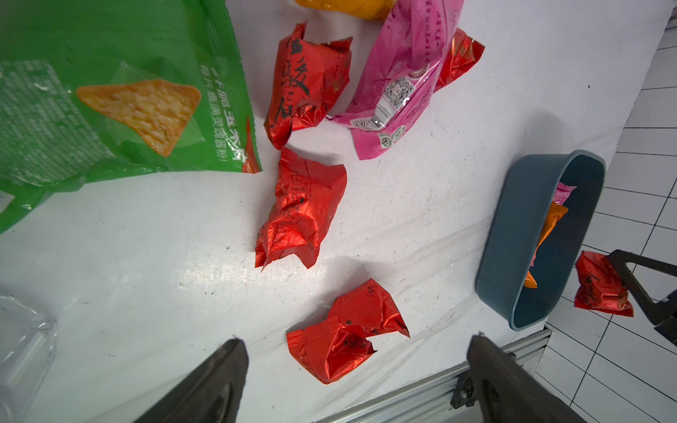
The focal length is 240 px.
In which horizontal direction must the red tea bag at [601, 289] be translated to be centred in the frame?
left
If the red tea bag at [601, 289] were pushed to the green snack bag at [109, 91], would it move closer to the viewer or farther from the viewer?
closer
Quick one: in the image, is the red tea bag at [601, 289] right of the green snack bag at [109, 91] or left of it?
right
